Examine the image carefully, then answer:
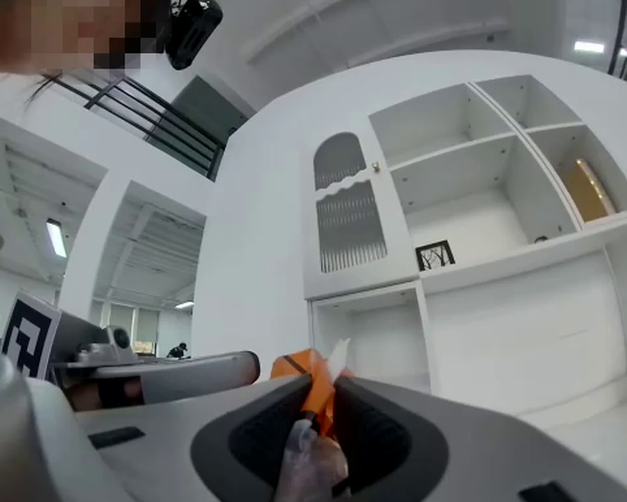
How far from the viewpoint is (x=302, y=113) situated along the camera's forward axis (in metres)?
1.485

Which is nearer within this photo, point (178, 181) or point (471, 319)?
point (471, 319)

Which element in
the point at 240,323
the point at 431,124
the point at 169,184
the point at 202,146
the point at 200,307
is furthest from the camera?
the point at 202,146

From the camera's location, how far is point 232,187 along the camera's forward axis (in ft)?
5.543

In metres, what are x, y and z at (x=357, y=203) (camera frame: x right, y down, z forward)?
(0.116, -0.129, 0.519)

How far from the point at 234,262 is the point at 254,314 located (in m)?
0.424

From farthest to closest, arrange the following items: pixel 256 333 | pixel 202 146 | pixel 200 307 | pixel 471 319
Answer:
pixel 202 146, pixel 200 307, pixel 256 333, pixel 471 319

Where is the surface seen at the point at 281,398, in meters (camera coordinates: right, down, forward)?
(-0.015, 0.065, 0.073)

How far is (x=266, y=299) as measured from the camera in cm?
95.2

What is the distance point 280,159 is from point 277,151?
12.6 cm

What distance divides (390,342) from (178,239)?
109.22 inches

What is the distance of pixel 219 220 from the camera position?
160.9 centimetres

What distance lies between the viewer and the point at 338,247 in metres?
0.505

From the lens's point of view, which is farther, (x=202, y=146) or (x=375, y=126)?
(x=202, y=146)

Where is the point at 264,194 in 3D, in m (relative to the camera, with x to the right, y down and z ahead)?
(-0.328, -0.383, 1.304)

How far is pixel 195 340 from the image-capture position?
1.262 meters

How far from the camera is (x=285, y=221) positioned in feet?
3.500

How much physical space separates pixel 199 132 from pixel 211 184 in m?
0.889

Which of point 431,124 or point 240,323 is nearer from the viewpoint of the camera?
point 431,124

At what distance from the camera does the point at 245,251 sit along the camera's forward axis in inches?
47.49

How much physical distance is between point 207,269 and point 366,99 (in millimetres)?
1639

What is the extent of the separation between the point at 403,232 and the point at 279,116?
1.927 metres

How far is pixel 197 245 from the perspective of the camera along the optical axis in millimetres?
2523
